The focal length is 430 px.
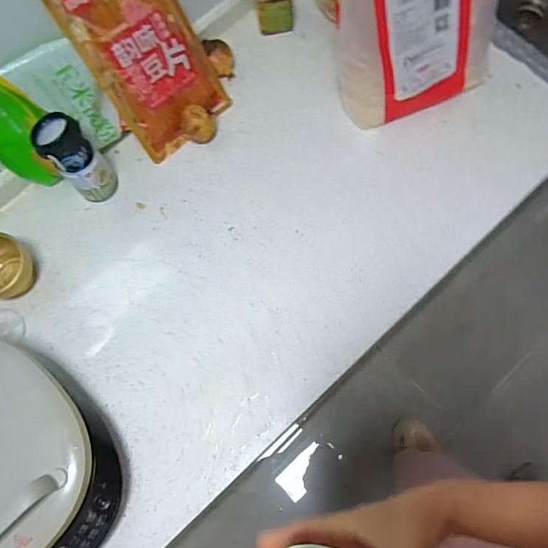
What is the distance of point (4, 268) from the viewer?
73.1 centimetres

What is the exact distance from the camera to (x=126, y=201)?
761mm

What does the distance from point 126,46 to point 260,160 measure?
0.24 m

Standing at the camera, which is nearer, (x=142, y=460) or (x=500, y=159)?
(x=142, y=460)

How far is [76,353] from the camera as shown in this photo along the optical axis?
0.67 metres

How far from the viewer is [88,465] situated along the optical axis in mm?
539

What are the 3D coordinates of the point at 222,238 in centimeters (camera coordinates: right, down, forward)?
(-8.1, -4.9, 72.3)

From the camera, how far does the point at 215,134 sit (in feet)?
2.62

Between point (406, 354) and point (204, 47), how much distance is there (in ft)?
3.39

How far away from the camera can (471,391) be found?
1295mm

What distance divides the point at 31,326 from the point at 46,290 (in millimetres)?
61

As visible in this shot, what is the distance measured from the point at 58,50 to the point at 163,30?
0.15 meters

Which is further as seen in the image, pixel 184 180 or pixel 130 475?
pixel 184 180

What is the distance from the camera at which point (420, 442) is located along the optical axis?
3.931 ft

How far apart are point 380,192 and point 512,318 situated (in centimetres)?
102.5

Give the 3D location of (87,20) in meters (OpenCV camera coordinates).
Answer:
(-0.251, -0.336, 0.684)

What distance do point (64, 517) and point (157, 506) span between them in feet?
0.39

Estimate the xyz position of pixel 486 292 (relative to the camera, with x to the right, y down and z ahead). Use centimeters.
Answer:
(74.6, 7.4, 145.3)

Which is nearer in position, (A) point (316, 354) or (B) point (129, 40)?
(A) point (316, 354)

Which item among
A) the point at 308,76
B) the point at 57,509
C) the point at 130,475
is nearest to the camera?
the point at 57,509

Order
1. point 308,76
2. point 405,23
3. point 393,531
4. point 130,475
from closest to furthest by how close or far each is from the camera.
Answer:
point 393,531, point 130,475, point 405,23, point 308,76

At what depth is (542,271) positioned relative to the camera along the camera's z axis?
1.45m

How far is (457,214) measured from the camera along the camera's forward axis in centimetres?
70.1
